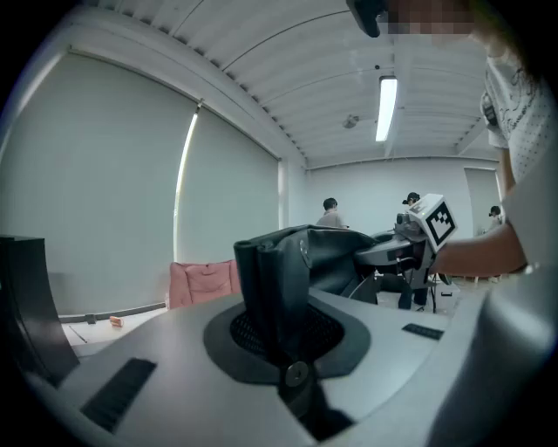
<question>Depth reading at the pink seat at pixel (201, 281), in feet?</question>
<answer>The pink seat at pixel (201, 281) sits about 3.0 ft away.</answer>
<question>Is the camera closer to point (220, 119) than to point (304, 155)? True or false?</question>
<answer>True.</answer>
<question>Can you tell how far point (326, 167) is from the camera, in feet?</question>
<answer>I'd estimate 9.7 ft.</answer>
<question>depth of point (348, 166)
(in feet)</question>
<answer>Depth: 8.9 ft.</answer>
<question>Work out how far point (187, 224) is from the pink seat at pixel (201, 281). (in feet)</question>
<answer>That's roughly 1.8 ft.</answer>
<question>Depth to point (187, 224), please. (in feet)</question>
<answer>It's about 3.5 ft away.</answer>
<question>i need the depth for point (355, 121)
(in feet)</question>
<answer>About 4.3 ft from the camera.</answer>
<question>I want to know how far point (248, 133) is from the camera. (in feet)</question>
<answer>Looks like 5.4 ft.</answer>
